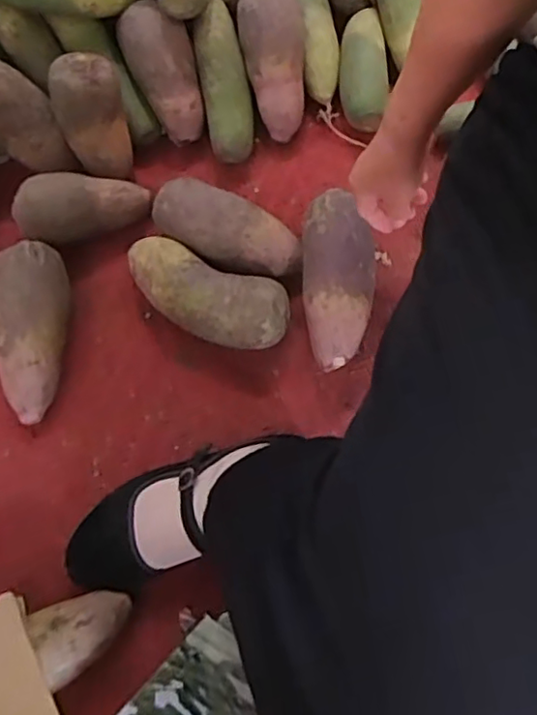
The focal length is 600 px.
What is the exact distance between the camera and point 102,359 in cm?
67.7

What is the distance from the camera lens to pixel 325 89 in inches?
27.05

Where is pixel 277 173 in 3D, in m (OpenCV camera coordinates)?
(0.013, -0.231, 0.703)

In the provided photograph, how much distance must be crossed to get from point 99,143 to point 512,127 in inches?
18.99

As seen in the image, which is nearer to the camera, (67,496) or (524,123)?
(524,123)

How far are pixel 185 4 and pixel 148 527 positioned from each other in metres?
0.53

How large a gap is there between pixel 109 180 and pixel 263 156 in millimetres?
181

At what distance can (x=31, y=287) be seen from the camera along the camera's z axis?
62.6cm

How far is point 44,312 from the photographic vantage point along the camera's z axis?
63.1 cm

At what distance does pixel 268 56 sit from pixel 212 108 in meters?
0.09

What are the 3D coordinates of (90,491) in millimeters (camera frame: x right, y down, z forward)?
(-168, 118, 645)

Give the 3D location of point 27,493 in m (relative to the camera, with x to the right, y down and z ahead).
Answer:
(-0.229, 0.120, 0.652)

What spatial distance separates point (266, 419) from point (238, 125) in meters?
0.33

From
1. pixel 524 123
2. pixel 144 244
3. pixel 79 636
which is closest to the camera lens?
pixel 524 123

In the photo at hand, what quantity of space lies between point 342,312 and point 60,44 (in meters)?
0.46

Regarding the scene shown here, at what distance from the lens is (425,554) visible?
9.80 inches

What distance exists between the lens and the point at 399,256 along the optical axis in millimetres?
668

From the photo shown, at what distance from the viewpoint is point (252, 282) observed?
61.1cm

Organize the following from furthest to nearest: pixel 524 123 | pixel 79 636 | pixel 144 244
pixel 144 244
pixel 79 636
pixel 524 123

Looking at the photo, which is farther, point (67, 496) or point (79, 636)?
point (67, 496)

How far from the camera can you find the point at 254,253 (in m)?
0.63

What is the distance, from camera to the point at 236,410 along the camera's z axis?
0.65 m
